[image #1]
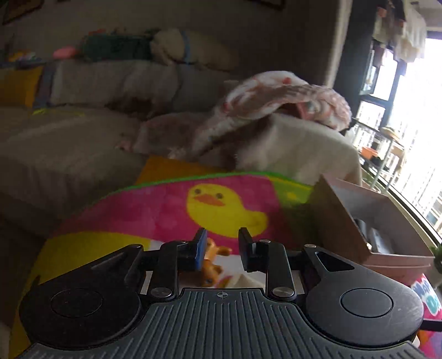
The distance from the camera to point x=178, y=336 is 42 millimeters.
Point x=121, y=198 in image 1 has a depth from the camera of 267 millimeters.
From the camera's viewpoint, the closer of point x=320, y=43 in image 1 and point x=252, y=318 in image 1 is point x=252, y=318 in image 1.
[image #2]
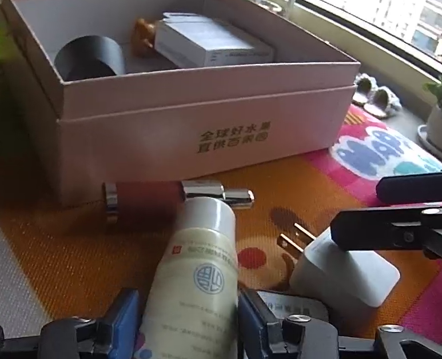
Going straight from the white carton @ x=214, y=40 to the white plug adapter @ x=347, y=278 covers 201 millimeters.
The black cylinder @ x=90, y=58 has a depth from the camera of 238 millimeters.
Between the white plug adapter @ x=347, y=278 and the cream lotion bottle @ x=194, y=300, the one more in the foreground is the cream lotion bottle.
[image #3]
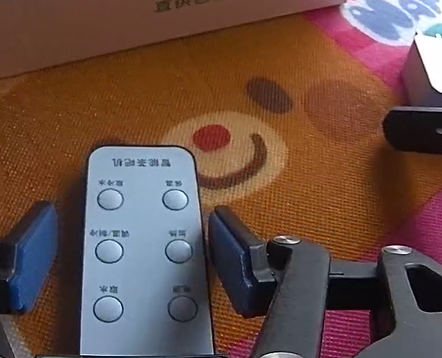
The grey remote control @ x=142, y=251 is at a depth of 143 millimeters.
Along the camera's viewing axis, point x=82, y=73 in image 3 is 212 millimeters out.
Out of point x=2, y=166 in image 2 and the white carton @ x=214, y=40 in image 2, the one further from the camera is the white carton @ x=214, y=40 in image 2.
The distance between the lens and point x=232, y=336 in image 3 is 147 millimeters.
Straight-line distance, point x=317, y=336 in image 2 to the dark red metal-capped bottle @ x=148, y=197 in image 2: 120 millimeters.
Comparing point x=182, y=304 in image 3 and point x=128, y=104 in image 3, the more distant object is point x=128, y=104 in image 3.
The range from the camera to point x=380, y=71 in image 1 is 1785 millimeters.
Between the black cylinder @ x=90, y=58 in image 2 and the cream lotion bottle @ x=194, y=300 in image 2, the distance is 169 millimeters.
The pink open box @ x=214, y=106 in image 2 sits 214 millimeters from the camera.
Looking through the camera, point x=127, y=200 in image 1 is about 262 millimeters away.
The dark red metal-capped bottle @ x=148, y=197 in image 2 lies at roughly 194 millimeters from the camera.
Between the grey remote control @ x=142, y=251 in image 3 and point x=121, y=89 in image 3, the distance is 91 millimeters.
